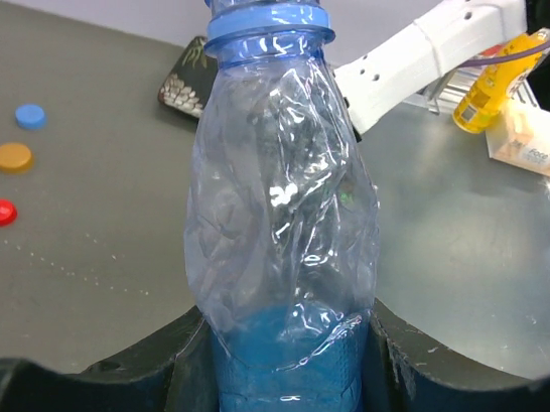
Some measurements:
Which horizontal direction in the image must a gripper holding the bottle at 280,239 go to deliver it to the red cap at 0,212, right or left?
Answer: left
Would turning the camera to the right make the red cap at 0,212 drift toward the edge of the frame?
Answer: yes
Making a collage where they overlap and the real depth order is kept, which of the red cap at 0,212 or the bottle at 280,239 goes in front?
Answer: the bottle
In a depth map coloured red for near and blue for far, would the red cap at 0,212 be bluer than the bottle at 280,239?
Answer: yes
